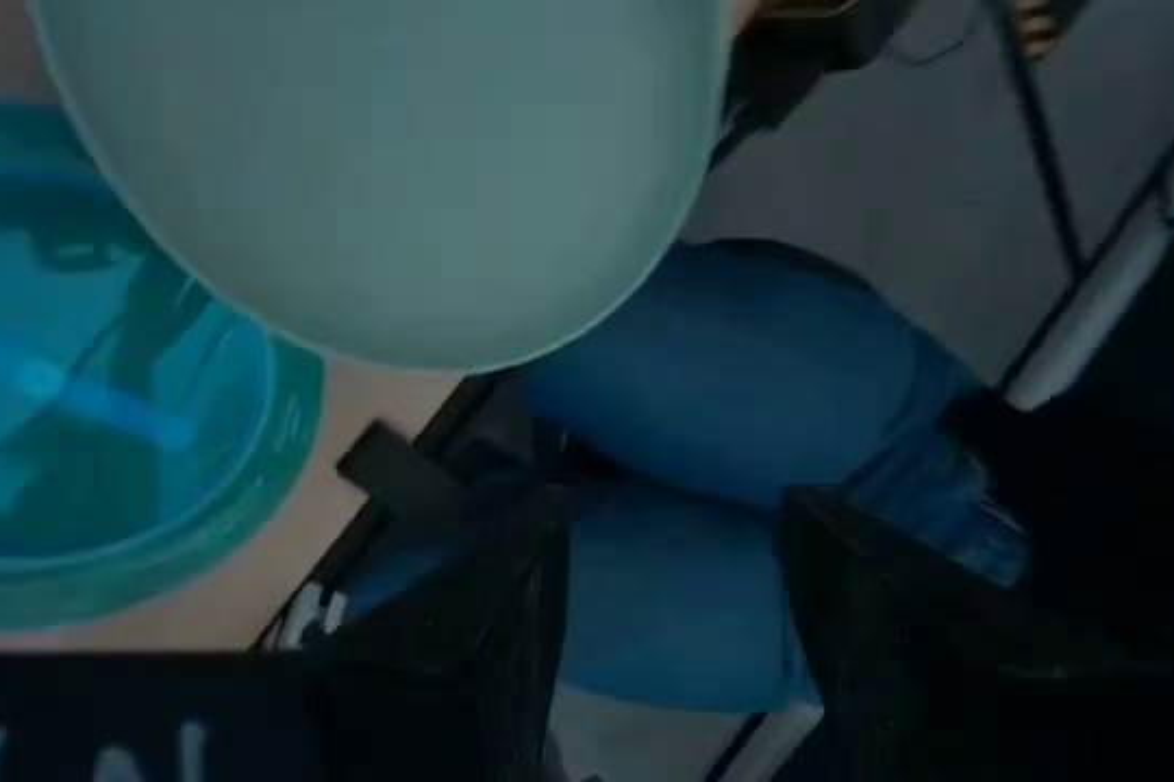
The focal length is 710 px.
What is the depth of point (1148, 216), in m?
2.290
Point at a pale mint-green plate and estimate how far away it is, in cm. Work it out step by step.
Position in the image: (409, 166)
Edges: (114, 185), (696, 185)
Size in the image = 696 − 114 = 582 px
Real size ≈ 19.8 cm
Depth = focal length × real size / size in the image = 710 × 19.8 / 582 = 24.2 cm
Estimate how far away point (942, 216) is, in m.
1.799
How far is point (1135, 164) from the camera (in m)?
2.236
